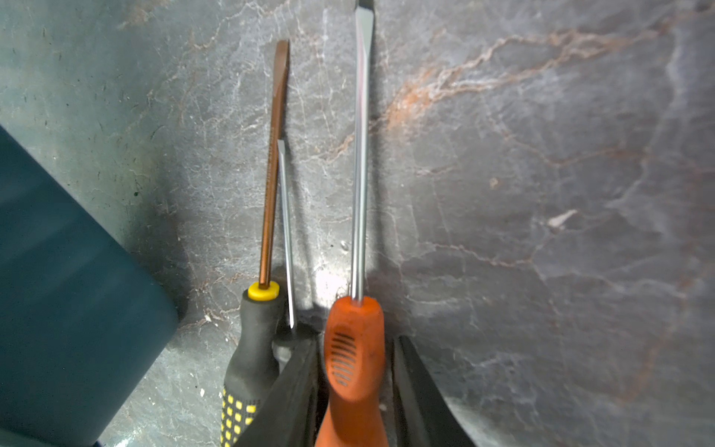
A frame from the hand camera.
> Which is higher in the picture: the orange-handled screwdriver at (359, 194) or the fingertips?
The orange-handled screwdriver at (359, 194).
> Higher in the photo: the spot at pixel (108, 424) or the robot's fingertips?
The robot's fingertips.
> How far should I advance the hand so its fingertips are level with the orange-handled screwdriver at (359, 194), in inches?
Roughly 1 in.
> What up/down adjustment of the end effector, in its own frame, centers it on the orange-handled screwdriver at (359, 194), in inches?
Up: 2 in.
